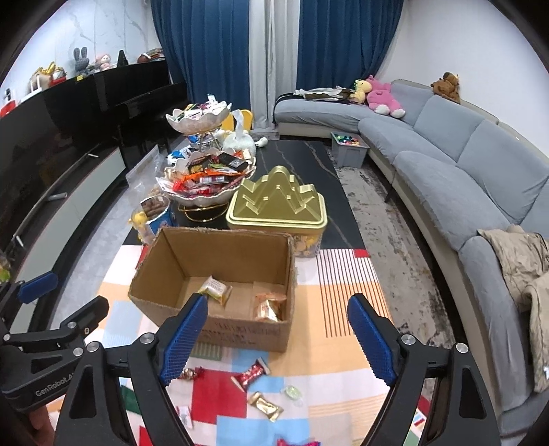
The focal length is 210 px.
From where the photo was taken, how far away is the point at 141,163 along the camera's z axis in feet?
1.659

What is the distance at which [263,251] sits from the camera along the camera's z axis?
35.7 centimetres

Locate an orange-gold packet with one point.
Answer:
(269,306)

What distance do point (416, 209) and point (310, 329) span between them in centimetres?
95.0

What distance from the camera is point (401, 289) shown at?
2.792ft

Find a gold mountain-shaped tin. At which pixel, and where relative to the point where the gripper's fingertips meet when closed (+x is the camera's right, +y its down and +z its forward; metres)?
(278, 202), offset (0.001, -0.102, 0.274)

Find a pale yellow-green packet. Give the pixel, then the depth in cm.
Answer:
[215, 291], 38.0 cm

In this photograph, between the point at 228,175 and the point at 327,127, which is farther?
the point at 327,127

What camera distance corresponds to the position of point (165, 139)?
1691 millimetres

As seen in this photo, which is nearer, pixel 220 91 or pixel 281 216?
pixel 281 216

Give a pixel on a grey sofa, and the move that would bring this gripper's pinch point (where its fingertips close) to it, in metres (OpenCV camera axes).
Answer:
(445, 161), offset (1.137, -0.543, 0.898)

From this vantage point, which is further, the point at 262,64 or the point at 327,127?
the point at 262,64

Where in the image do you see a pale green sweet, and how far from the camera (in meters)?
[292,392], 0.276 meters

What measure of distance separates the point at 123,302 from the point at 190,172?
0.424 metres

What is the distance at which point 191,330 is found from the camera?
0.095 metres

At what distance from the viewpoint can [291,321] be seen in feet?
0.760

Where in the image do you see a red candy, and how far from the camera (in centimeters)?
(248, 374), 29.1 centimeters

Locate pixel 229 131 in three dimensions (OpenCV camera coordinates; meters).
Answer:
(-0.215, -0.461, 0.838)

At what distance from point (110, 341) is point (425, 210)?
4.081 ft

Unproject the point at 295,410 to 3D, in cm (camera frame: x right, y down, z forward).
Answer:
(2.9, 28.6, 26.0)

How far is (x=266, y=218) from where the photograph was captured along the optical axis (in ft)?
1.371

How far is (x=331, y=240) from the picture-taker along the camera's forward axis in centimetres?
52.7

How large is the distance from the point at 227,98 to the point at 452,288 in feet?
8.839
